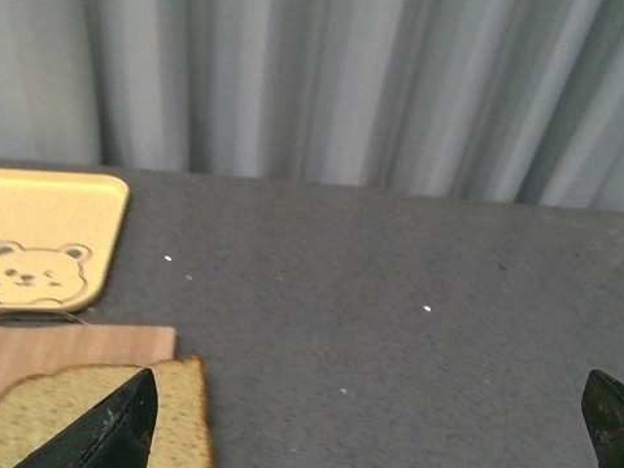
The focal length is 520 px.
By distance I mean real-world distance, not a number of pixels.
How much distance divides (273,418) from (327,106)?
16.73 inches

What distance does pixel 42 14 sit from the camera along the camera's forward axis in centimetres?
55.0

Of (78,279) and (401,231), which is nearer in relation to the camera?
(78,279)

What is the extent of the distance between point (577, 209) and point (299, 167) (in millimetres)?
420

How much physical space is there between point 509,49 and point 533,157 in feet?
0.54

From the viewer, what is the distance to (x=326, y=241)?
0.60 meters

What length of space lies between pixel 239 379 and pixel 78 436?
35.3 cm

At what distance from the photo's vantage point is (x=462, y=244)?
646mm

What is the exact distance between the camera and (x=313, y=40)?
25.46 inches

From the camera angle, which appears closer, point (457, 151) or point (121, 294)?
point (121, 294)

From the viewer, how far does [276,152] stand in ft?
2.33

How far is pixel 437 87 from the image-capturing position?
0.68 meters

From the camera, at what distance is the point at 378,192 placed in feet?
2.38

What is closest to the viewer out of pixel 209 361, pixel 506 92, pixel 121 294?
pixel 209 361

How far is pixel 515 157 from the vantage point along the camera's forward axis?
2.363ft

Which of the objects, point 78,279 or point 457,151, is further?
point 457,151

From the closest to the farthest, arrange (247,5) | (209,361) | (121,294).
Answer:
(209,361), (121,294), (247,5)

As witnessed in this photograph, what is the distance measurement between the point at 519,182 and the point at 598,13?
9.05 inches

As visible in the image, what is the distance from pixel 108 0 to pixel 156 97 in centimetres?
11.1

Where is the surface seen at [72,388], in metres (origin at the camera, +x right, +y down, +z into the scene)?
(-0.173, 0.111, 0.365)

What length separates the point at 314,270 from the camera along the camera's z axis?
0.55 metres

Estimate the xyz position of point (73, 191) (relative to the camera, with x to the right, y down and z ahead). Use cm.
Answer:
(-27.8, -4.9, 60.6)

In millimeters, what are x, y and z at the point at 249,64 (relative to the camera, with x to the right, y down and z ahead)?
(-74, -201, 628)
